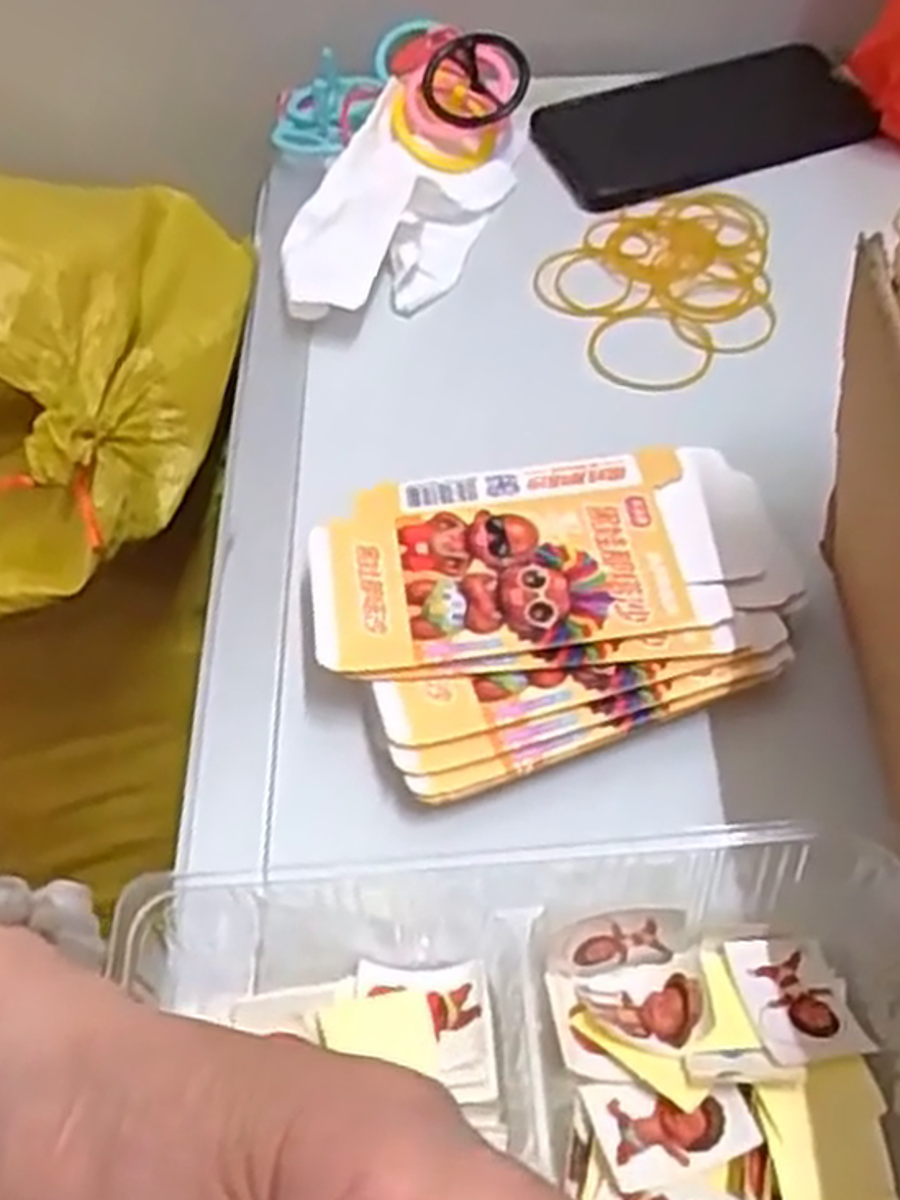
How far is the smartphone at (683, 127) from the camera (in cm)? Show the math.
Opposite edges: (550, 167), (857, 87)
True size across the line of sight ≈ 15.4 cm
Size in pixels = √((857 − 550)² + (167 − 87)²) = 317 px
Focal length ≈ 1250 px
Distance = focal length × true size / size in pixels = 1250 × 15.4 / 317 = 60.7 cm
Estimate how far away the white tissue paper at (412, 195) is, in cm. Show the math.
Opposite edges: (417, 74), (284, 294)
True size across the line of sight ≈ 11.5 cm
Size in pixels = √((417 − 284)² + (294 − 74)²) = 257 px
Distance = focal length × true size / size in pixels = 1250 × 11.5 / 257 = 55.9 cm
